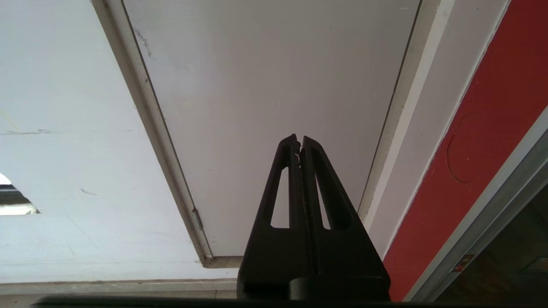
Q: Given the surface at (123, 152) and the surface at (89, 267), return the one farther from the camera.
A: the surface at (89, 267)
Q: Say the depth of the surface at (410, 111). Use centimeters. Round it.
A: about 59 cm
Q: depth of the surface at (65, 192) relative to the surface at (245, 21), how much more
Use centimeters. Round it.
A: about 26 cm
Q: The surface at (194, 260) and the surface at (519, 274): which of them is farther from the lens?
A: the surface at (194, 260)
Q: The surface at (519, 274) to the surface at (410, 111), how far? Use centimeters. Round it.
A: about 52 cm
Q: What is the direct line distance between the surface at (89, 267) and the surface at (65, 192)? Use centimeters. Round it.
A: about 46 cm
